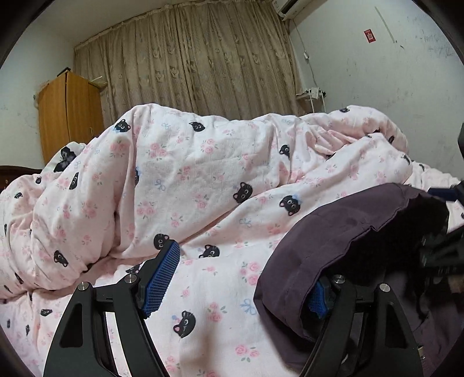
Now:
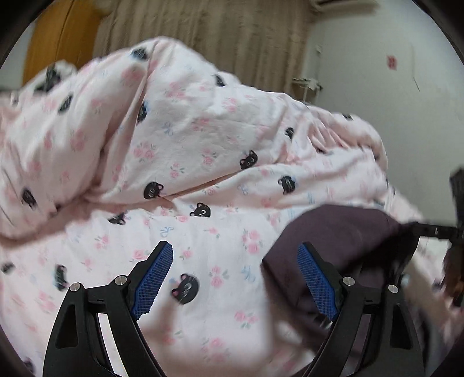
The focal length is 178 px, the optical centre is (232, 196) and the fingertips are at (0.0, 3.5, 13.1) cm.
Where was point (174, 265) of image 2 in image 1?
[176, 303]
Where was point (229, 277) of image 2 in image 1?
[227, 311]
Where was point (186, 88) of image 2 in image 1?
[167, 145]
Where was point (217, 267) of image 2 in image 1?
[215, 303]
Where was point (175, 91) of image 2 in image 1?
[157, 150]
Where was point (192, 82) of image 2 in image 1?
[171, 137]
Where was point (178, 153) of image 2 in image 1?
[174, 204]
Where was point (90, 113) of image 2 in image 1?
[93, 186]
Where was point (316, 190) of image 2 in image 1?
[325, 199]
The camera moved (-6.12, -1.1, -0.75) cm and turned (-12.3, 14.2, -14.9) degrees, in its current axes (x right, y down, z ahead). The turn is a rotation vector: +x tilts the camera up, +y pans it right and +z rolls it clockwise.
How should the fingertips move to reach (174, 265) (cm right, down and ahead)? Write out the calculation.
Match in image 1: (176, 303)
Lens distortion: too large to triangulate
Estimated depth: about 15.3 cm
Right of the camera: about -5.5 cm
Down from the camera: about 6.6 cm
From the fingertips = (right, down, depth) - fingertips = (-5.5, 6.6, 15.3) - (0.0, 3.5, 13.1) = (-5.5, 3.1, 2.2) cm
Is that point where the fingertips would close? no
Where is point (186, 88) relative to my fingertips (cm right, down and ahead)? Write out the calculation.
Match in image 1: (167, 145)
Lens distortion: large, but it has little effect on this depth
Without the rotation = (167, 145) rotated by (12.3, -14.2, 14.9) degrees = (126, 64)
Disparity in x = 126 - 186 = -60 px
Pixels from centre = 126 - 232 = -106 px
Depth = (focal length * move right - pixels from centre * move ahead) / disparity = (178 * (-6.12) - (-106) * (-0.75)) / (-60) = (-1089.36 - 79.5) / (-60) = -1168.86 / (-60) = 19.5 cm
Right of the camera: about -5.9 cm
Down from the camera: about -13.9 cm
From the fingertips = (right, down, depth) - fingertips = (-5.9, -13.9, 19.5) - (0.0, 3.5, 13.1) = (-5.9, -17.4, 6.4) cm
Is that point where the fingertips would close? no
